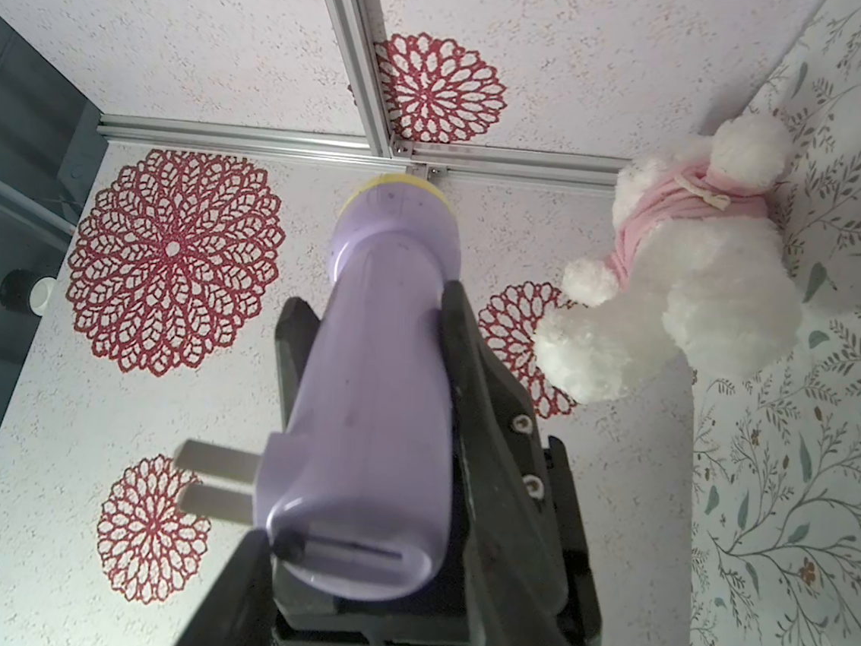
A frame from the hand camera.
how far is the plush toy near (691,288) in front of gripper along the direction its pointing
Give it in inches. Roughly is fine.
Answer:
9 in.
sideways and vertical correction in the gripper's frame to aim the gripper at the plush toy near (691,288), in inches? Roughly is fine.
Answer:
Right: 8 in / down: 3 in.
